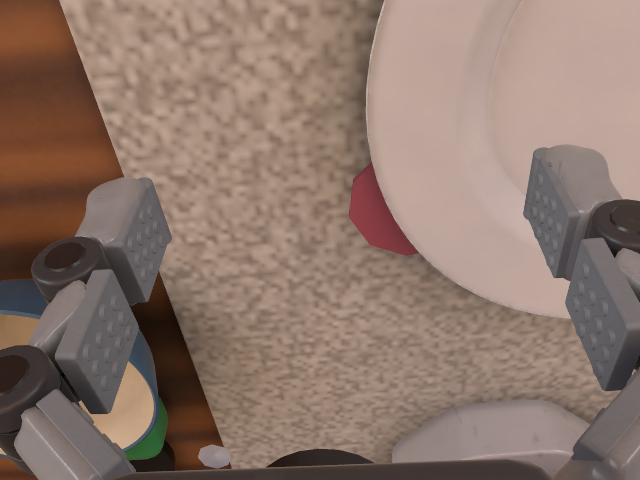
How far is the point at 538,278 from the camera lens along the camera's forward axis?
0.295 metres

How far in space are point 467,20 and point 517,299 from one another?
14.9 centimetres

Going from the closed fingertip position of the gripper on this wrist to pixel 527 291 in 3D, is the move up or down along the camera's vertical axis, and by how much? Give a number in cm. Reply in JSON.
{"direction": "down", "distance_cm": 3.6}

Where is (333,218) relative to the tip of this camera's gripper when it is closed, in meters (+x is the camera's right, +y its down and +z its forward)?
(0.002, -0.001, 0.158)

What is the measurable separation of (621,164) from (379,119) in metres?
0.117

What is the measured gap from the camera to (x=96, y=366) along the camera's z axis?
0.098m

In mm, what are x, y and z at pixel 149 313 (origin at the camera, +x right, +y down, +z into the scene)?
(-98, 42, 339)

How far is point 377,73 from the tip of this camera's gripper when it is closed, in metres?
0.108

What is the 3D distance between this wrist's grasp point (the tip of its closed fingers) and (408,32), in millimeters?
109

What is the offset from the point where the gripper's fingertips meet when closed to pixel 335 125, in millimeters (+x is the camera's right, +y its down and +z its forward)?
(2, -40, 126)

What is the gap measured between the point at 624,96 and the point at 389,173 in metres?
0.102

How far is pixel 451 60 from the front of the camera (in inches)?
8.75

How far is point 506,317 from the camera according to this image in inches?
13.25

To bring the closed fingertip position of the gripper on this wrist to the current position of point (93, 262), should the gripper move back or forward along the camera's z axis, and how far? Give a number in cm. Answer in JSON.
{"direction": "back", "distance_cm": 2.3}

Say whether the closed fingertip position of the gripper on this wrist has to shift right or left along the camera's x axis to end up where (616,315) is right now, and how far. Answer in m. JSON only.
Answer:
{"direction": "right", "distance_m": 0.040}

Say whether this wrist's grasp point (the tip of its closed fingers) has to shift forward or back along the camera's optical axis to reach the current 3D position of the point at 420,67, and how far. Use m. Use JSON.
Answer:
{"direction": "forward", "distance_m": 0.093}

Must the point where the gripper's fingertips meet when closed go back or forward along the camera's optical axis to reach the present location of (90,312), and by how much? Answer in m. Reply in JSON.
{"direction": "back", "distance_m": 0.031}

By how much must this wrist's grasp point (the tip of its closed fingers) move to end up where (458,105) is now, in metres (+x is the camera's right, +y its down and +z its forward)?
(0.050, -0.044, 0.105)

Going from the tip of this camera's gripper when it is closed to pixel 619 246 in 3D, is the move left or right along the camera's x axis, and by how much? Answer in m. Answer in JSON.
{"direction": "right", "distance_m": 0.045}

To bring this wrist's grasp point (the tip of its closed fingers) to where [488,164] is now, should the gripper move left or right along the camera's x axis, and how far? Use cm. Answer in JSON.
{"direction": "right", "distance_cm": 6.9}
